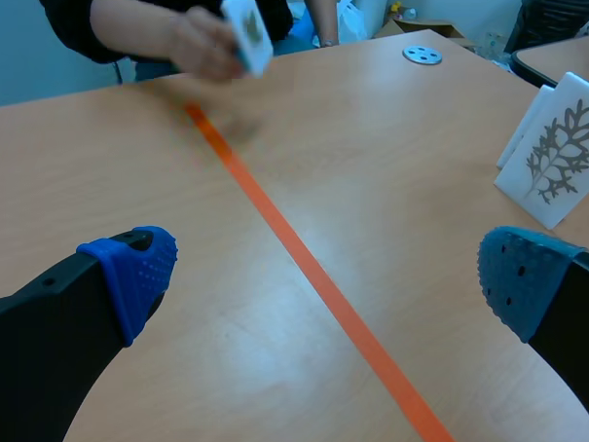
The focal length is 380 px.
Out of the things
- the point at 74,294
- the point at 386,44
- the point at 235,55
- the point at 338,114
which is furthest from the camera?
the point at 386,44

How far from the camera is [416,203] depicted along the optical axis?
455 millimetres

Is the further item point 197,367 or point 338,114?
point 338,114

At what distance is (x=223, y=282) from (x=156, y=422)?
0.417ft

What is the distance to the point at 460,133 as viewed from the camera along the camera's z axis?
1.868 ft

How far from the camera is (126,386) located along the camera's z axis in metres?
0.288

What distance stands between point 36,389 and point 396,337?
1.011ft

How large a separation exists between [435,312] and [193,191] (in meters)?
0.287

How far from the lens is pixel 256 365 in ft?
1.007

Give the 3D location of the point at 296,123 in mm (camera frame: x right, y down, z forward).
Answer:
(3, -140, 550)

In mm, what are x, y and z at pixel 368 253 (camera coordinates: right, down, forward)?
(77, 34, 396)

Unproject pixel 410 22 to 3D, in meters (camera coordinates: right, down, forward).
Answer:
(0.645, -1.105, 2.128)

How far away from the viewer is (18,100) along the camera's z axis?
902 mm

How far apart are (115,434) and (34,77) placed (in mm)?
944

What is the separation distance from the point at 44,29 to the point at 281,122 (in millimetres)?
707

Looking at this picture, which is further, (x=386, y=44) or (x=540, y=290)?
(x=386, y=44)

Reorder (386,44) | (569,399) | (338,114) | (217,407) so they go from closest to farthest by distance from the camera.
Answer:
(217,407) < (569,399) < (338,114) < (386,44)

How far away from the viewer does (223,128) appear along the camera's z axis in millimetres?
528

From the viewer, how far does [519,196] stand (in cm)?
46.6

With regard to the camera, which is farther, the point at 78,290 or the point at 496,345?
the point at 496,345

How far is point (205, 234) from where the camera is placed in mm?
396

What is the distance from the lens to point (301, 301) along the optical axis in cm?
35.1

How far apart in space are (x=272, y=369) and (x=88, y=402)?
0.138m
